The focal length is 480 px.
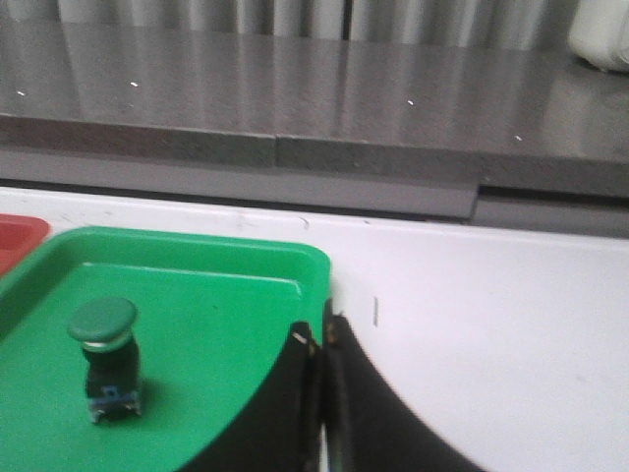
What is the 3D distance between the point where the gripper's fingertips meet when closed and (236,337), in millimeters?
275

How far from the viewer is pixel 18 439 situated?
29.0cm

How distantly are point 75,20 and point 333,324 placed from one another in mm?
1198

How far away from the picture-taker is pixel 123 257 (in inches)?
17.82

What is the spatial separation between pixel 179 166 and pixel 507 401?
40.9 cm

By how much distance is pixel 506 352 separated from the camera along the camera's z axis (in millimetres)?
380

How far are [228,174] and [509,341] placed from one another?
1.109 feet

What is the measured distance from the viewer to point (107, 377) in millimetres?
287

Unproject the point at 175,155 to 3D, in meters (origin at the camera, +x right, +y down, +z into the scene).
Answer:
(-0.151, -0.076, 0.540)

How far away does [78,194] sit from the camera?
58.0 centimetres

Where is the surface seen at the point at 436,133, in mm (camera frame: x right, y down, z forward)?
(140, -102, 543)

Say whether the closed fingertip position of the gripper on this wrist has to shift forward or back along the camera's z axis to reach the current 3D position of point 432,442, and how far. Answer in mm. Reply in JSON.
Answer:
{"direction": "back", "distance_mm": 49}

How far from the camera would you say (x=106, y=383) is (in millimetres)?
288

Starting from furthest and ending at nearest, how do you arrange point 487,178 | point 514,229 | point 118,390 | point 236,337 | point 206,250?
point 514,229, point 487,178, point 206,250, point 236,337, point 118,390

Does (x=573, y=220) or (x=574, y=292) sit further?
(x=573, y=220)

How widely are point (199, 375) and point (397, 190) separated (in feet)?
0.996

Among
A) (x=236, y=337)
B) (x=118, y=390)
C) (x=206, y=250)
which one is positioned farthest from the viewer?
(x=206, y=250)

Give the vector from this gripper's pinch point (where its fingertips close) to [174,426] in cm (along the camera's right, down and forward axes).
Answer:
(-9.0, 9.6, 19.3)

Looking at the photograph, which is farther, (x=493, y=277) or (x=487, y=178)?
(x=487, y=178)

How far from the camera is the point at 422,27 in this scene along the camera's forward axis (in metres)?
1.008

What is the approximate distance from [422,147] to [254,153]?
179 millimetres

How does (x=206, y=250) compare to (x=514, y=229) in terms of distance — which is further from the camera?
(x=514, y=229)

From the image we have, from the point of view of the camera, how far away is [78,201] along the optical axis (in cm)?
56.6

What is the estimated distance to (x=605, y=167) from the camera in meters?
0.489

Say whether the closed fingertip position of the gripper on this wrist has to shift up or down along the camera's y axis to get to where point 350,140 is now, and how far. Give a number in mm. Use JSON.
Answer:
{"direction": "up", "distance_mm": 122}

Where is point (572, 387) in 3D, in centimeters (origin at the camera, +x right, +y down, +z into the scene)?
(18.8, 11.7, 35.1)

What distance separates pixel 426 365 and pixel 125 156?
15.76 inches
